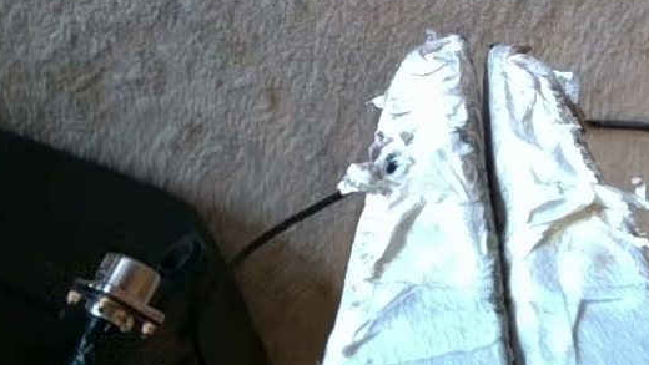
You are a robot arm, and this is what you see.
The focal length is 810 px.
> How far do you reckon point (210,260) is from point (327,191)? Report lengths in cm. Reply in plain English.
Straight line: 10.7 cm.
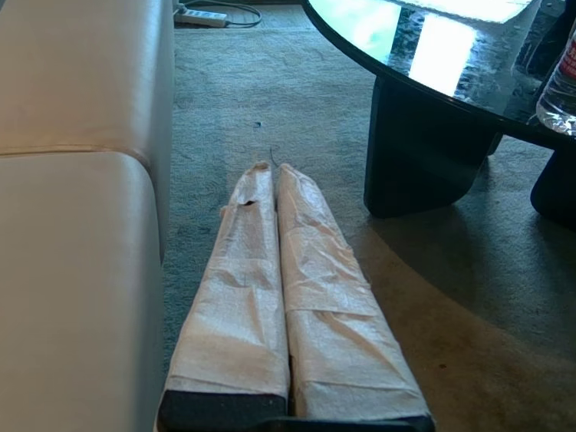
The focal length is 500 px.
> How far do you reckon point (483,316) is from the sofa at pixel (41,269)? Report lengths in cm. Reply in plain English.
Straight line: 78.5 cm.
